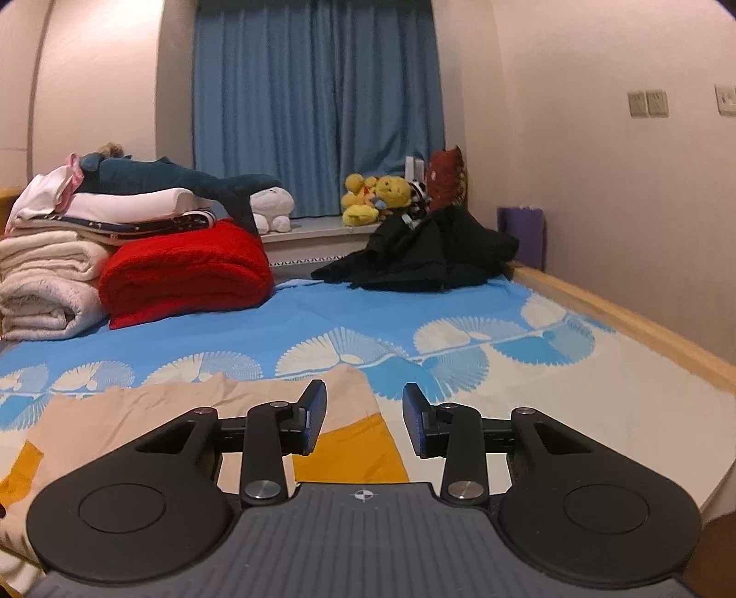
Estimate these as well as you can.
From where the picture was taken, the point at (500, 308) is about 859 mm away.
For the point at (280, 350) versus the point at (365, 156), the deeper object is the point at (365, 156).
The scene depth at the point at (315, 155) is 1998 mm.
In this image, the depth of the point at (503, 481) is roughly 320 mm.
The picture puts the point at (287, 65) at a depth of 1764 mm.
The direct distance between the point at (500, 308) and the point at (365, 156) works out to 1629 mm.
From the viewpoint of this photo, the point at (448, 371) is 601 mm away.
